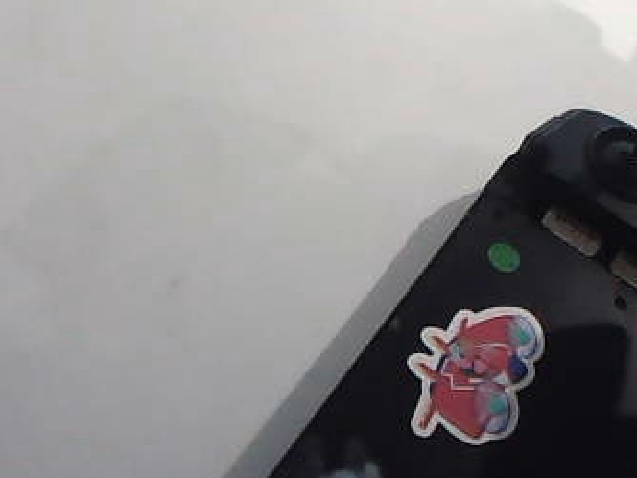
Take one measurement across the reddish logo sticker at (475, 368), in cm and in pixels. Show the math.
True size ≈ 3.7 cm
Edges: (475, 313), (475, 444)
Size in pixels = 444 - 313 = 131 px
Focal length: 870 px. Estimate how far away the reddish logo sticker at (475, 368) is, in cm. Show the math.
Distance = focal length × true size / size in pixels = 870 × 3.7 / 131 = 24.6 cm
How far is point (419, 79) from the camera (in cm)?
35.1
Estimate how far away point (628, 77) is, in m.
0.386
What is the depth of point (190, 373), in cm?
25.3
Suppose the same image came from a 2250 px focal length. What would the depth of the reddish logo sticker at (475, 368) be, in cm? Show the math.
Distance = focal length × true size / size in pixels = 2250 × 3.7 / 131 = 63.5 cm
